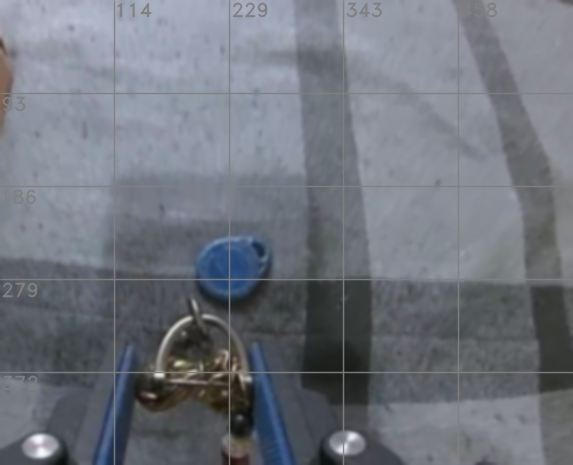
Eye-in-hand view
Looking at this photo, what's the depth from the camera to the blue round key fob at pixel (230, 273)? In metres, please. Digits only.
0.201
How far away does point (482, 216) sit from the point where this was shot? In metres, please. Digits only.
0.230
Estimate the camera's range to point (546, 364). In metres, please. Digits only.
0.203
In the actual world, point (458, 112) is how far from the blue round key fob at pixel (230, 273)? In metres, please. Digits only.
0.160
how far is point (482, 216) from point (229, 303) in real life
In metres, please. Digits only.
0.134
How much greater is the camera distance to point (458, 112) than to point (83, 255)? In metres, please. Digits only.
0.061
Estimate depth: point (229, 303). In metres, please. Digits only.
0.198
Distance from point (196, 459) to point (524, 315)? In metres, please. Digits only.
0.163
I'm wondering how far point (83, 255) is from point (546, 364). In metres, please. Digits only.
0.224
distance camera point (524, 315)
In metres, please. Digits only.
0.212
